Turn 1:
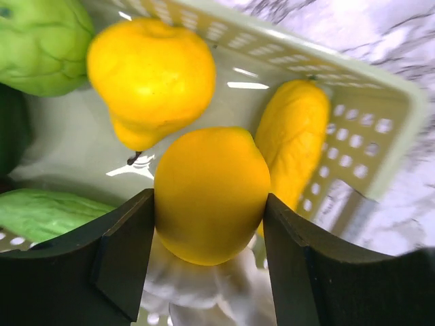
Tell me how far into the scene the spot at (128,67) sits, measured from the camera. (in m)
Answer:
0.132 m
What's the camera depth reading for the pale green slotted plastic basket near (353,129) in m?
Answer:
0.177 m
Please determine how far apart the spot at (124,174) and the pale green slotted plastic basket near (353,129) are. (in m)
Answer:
0.178 m
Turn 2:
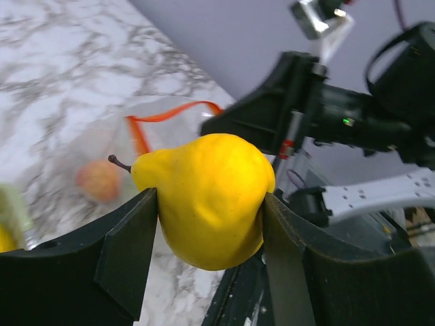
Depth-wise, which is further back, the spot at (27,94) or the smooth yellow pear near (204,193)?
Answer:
the spot at (27,94)
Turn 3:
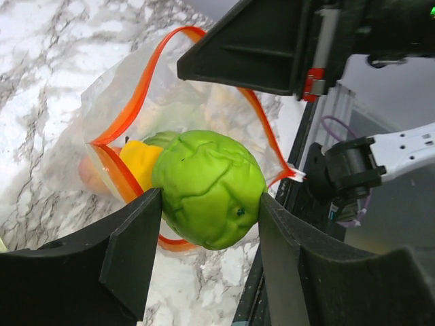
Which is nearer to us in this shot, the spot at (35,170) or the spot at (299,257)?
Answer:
the spot at (299,257)
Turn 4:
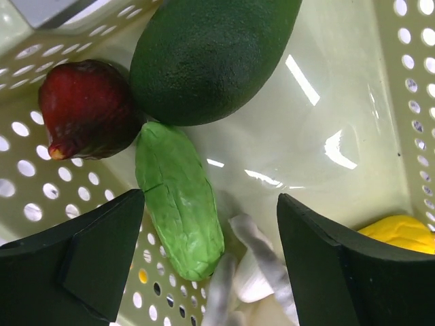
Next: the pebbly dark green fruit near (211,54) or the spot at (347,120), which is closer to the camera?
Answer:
the pebbly dark green fruit near (211,54)
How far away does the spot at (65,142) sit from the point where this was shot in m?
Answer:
0.122 m
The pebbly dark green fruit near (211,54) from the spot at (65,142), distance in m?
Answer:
0.077 m
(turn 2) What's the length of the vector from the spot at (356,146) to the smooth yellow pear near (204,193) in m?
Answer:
0.222 m
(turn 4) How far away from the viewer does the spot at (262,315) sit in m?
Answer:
0.196 m
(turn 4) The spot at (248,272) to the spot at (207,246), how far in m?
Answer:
0.037 m
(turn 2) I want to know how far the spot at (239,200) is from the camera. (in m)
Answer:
0.123 m
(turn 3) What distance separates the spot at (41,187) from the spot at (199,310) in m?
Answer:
0.280 m
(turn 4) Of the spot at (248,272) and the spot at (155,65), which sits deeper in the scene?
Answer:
the spot at (248,272)
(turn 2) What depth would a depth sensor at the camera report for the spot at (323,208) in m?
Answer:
0.490 m
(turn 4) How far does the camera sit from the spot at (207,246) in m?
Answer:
0.168 m
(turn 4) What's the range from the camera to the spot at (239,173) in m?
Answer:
0.196 m
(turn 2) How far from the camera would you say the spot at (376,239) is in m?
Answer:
0.816 m
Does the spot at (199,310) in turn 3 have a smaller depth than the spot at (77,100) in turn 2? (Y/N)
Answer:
Y
